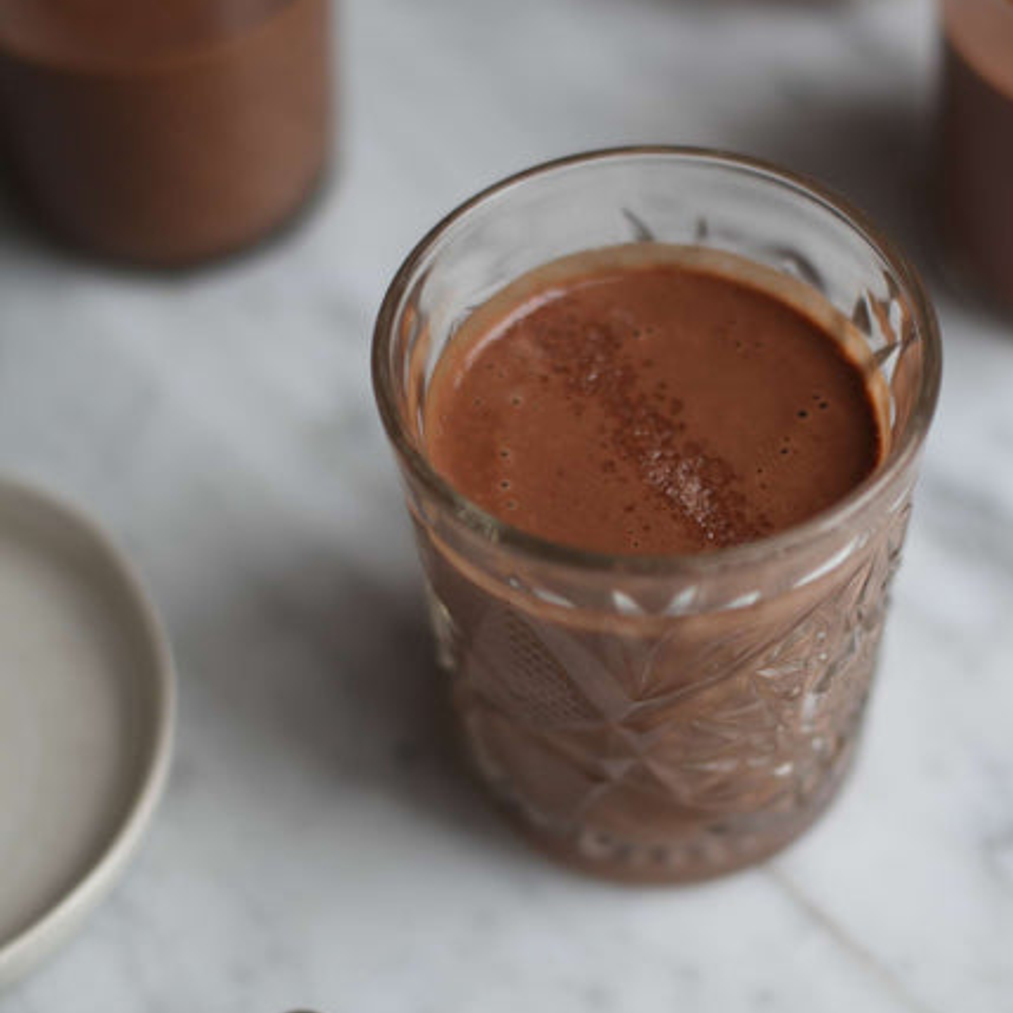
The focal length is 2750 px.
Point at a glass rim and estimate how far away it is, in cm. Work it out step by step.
Position in the image: (707, 556)
Opposite edges: (376, 395), (938, 371)
Apparent size = √((938 - 376)² + (395 - 371)²) = 563 px
Real size ≈ 8.2 cm
Distance from the camera = focal length × real size / apparent size = 2750 × 8.2 / 563 = 40.1 cm
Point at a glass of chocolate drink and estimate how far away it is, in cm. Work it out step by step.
Position in the image: (657, 489)
Opposite edges: (650, 149), (664, 879)
Apparent size = √((664 - 650)² + (879 - 149)²) = 730 px
Real size ≈ 11.4 cm
Distance from the camera = focal length × real size / apparent size = 2750 × 11.4 / 730 = 42.9 cm
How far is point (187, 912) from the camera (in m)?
0.46
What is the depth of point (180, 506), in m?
0.51
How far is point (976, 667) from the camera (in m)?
0.49
